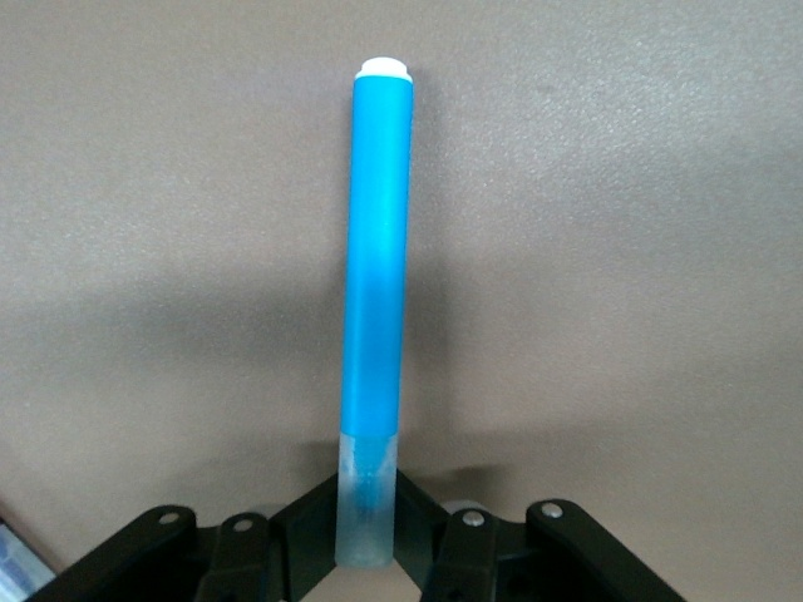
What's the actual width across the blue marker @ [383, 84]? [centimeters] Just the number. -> 1.4
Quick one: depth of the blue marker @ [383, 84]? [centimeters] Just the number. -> 11.3
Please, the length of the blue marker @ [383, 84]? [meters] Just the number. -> 0.129
